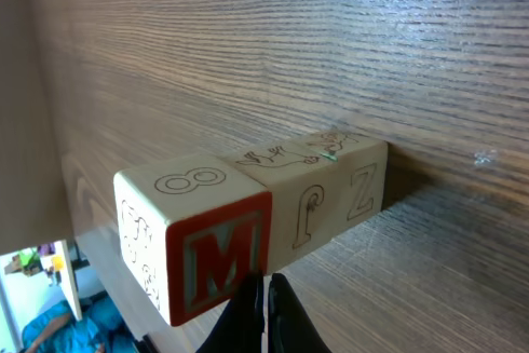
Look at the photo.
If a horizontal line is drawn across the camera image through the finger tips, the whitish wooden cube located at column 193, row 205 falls above it.
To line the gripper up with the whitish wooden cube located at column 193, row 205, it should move 2 centimeters to the left and 3 centimeters up.
